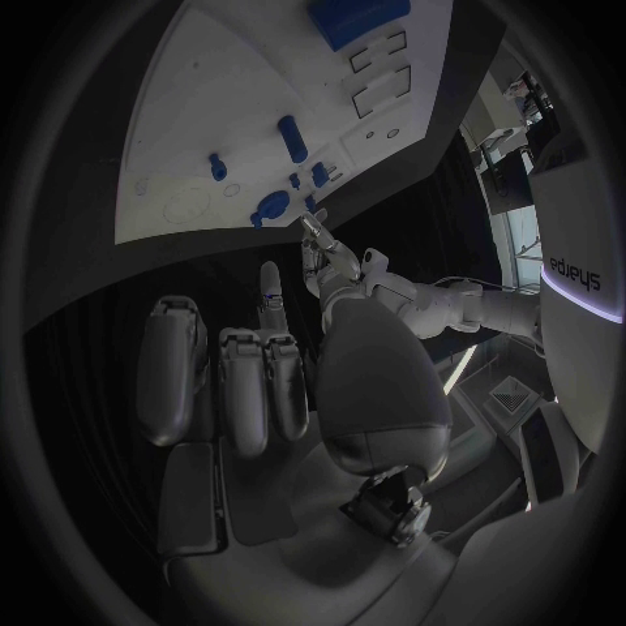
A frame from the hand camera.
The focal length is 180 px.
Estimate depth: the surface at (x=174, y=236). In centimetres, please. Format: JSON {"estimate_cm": 21.8}
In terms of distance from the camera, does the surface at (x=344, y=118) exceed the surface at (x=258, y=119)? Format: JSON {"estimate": true}
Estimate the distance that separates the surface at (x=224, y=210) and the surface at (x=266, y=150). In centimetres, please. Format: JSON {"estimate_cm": 12.0}
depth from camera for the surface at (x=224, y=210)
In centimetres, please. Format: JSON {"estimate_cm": 23.9}
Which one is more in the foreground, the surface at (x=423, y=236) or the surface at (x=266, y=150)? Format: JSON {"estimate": "surface at (x=266, y=150)"}
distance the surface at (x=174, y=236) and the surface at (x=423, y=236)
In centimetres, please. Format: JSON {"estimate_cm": 137.1}
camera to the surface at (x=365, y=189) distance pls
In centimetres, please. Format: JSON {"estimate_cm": 46.0}
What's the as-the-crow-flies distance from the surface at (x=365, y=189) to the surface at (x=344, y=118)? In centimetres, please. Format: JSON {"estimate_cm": 33.5}
